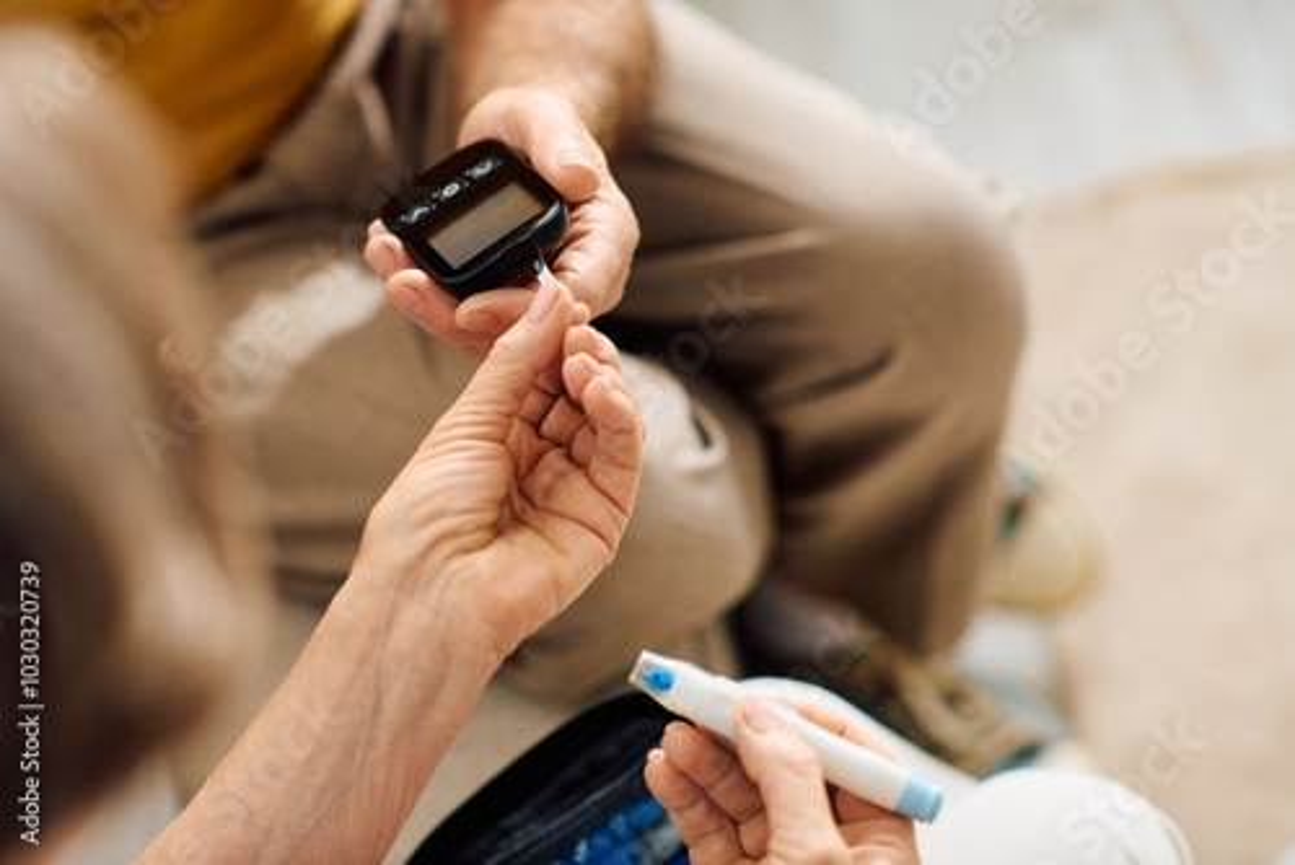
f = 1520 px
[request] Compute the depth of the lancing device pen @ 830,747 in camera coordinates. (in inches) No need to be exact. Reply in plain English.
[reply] 18 in.
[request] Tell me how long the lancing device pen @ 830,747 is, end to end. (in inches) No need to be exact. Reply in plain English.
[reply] Estimated 4 in.
